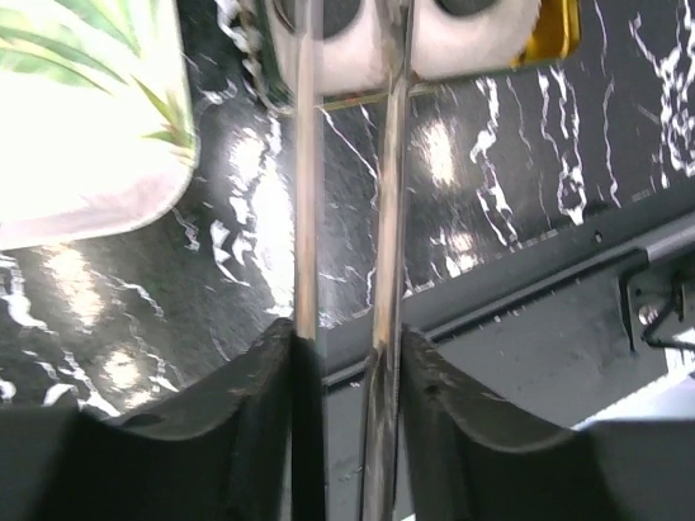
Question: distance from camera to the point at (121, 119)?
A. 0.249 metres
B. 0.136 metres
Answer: A.

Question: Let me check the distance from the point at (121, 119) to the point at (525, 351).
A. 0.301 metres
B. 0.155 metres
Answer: A.

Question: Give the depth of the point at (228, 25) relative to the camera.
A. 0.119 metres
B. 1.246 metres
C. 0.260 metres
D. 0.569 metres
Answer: C.

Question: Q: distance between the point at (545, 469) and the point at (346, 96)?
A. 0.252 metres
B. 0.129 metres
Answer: A.

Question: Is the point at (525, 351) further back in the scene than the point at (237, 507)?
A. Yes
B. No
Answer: A.

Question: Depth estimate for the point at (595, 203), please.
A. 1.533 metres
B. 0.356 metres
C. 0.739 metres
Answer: B.

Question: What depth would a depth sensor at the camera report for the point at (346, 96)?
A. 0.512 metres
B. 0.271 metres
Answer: B.

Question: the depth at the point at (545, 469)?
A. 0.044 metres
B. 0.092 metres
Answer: A.

